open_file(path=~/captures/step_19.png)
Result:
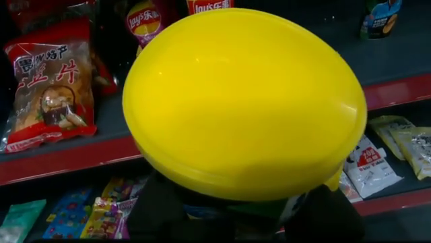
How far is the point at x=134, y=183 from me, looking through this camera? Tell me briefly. It's 32.0 in away.
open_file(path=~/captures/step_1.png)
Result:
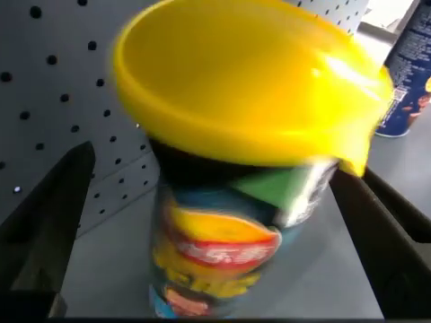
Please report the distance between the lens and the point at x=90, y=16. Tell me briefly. About 7.2 in from the camera.
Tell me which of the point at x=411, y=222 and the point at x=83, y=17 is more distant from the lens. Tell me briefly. Looks like the point at x=83, y=17.
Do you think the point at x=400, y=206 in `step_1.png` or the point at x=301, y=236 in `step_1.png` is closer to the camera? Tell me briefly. The point at x=400, y=206 in `step_1.png` is nearer the lens.
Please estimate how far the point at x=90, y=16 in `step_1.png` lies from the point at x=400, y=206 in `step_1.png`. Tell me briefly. Straight line: 7.7 in.
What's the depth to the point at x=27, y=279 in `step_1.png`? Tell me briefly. Depth: 2.6 in.
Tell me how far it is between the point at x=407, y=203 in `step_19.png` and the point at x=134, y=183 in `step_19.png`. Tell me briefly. About 34.4 in apart.
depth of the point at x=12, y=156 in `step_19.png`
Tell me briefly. Roughly 15.5 in from the viewpoint.
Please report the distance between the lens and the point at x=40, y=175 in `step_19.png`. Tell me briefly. 15.5 in, roughly.
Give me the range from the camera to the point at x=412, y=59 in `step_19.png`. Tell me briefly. Roughly 15.2 in.
